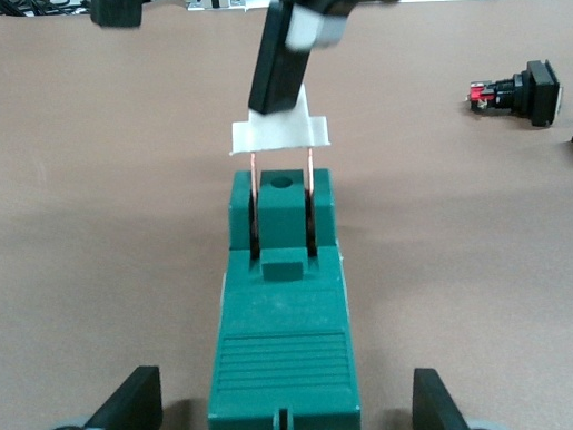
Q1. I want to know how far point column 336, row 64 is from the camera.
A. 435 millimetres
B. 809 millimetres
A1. A.

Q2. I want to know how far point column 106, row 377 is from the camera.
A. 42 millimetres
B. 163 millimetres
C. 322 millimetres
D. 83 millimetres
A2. B.

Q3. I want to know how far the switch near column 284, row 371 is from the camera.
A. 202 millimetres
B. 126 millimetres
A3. B.

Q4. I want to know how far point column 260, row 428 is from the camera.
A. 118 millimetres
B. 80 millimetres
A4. A.

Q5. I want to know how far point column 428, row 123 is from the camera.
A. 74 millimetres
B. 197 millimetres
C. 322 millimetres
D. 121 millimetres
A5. C.

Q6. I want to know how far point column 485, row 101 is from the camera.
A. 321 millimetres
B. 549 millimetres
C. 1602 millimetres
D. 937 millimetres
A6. A.

